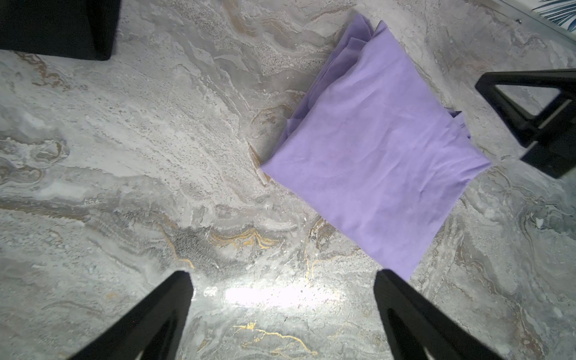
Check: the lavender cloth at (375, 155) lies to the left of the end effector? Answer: No
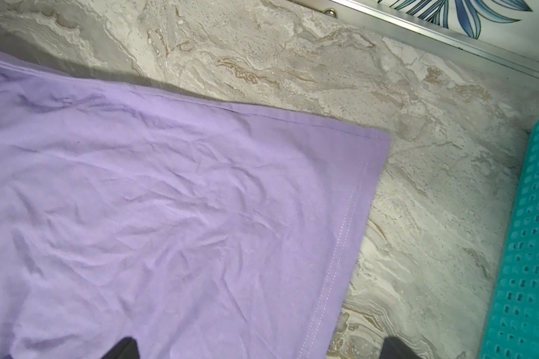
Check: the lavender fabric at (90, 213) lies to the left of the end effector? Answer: Yes
